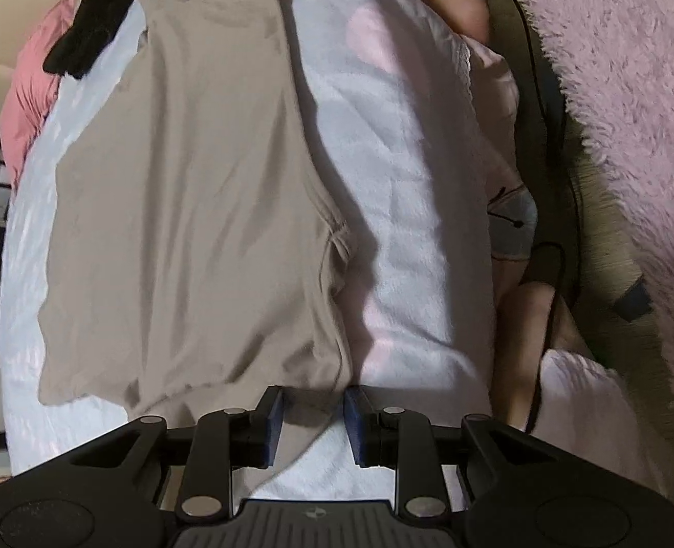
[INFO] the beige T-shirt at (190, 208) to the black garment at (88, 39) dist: 56.0 cm
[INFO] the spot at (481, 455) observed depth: 7.4 cm
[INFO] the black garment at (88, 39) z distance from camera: 46.2 cm
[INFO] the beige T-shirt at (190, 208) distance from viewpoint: 21.5 cm
